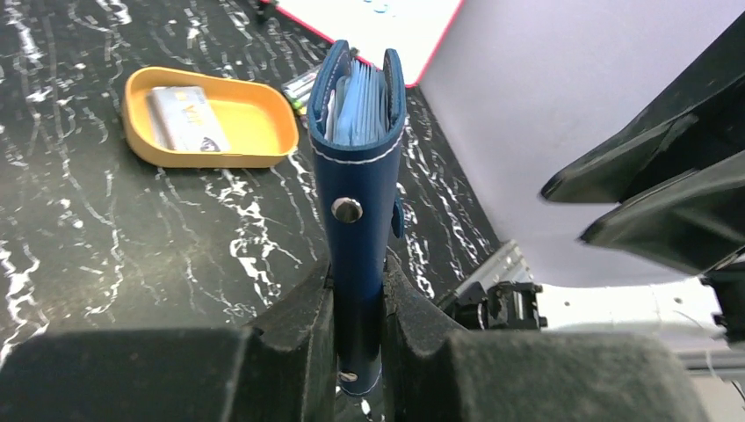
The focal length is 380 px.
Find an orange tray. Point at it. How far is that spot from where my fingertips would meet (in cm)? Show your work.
Where the fingertips would meet: at (359, 260), depth ≈ 14.9 cm
Orange tray: at (252, 109), depth ≈ 50.2 cm
Forward = object depth − fingertip depth = 50.2 − 14.9 = 35.3 cm
Right of the fingertips ≈ -14.7 cm
Down from the fingertips ≈ -15.7 cm
Distance = √(forward² + right² + down²) = √(35.3² + (-14.7)² + (-15.7)²) = 41.3 cm
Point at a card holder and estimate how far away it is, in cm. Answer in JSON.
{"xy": [358, 94], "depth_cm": 9.3}
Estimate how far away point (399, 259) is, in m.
0.59
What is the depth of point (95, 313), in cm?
33.0
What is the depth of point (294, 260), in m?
0.48
